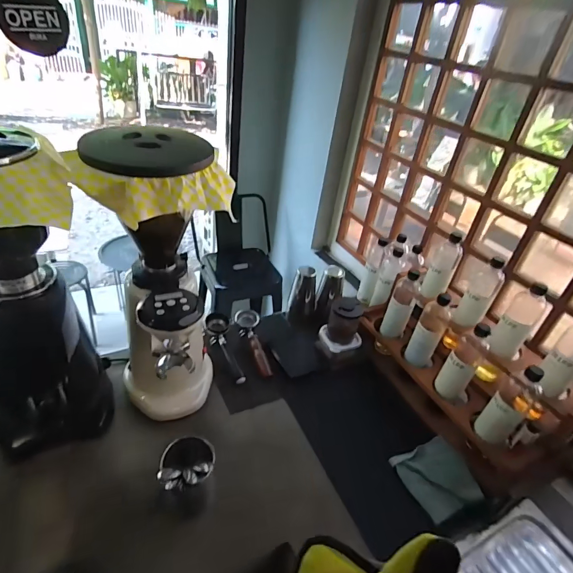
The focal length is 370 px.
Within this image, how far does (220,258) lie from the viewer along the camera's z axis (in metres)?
1.761

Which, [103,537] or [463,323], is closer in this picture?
[103,537]

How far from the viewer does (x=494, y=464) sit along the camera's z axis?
796 mm

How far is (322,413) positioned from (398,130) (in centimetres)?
90.1

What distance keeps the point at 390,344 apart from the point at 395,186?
55.2 cm

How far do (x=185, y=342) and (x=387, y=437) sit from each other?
1.951ft

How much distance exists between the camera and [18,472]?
72.9 cm

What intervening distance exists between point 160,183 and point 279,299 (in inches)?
44.13

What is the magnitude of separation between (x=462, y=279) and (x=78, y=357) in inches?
38.33

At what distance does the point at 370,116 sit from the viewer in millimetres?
1307

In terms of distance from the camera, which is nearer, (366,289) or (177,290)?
(177,290)

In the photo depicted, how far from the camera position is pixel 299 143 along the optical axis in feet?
5.206

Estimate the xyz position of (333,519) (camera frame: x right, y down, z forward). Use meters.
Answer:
(0.093, 0.462, 0.732)

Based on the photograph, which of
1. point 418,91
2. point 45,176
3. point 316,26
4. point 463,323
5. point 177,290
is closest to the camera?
point 45,176

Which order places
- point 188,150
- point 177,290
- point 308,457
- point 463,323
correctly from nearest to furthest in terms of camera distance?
point 188,150 < point 177,290 < point 308,457 < point 463,323

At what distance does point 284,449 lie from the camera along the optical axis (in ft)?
2.782

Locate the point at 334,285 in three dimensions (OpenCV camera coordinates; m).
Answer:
(0.155, -0.002, 1.183)

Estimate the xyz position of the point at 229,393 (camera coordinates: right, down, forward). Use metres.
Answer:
(-0.146, 0.273, 0.944)

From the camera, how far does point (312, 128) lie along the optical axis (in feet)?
4.871

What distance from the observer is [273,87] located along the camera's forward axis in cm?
158.1

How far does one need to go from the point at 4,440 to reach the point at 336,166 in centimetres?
131.0

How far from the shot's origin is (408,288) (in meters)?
1.030

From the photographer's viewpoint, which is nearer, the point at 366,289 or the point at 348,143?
the point at 366,289
